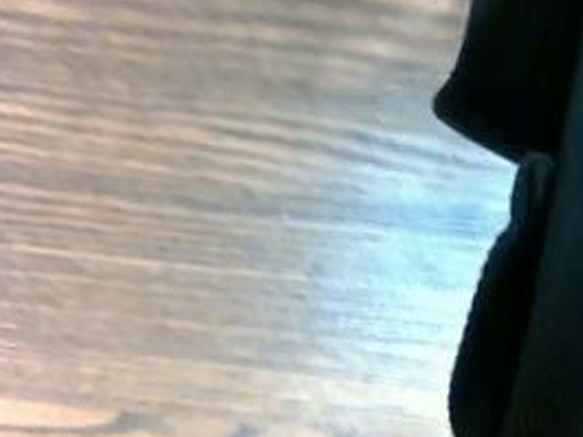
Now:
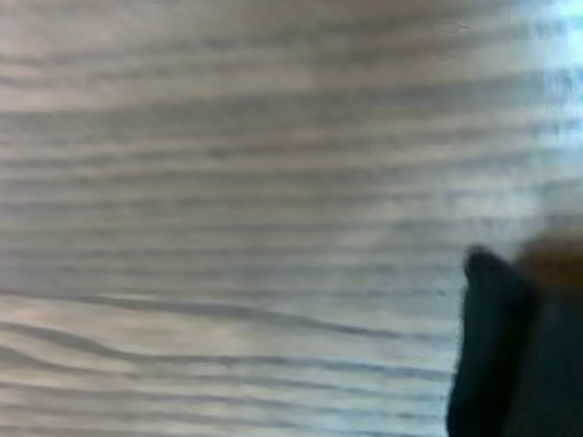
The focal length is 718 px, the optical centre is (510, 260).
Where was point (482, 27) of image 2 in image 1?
out of view
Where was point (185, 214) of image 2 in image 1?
out of view
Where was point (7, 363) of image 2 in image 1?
out of view
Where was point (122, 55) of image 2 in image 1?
out of view
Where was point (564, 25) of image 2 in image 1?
out of view
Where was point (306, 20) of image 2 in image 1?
out of view
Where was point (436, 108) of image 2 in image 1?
out of view
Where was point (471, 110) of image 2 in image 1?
out of view
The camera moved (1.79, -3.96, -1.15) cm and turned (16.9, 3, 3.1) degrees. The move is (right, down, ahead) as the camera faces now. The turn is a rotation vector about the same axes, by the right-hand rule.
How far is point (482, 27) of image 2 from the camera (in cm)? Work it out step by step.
Match in image 1: out of view, so can't triangulate
Depth by eye ≈ 14.0 cm
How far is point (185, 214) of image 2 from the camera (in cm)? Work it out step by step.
Match in image 1: out of view, so can't triangulate
Depth by eye ≈ 15.1 cm
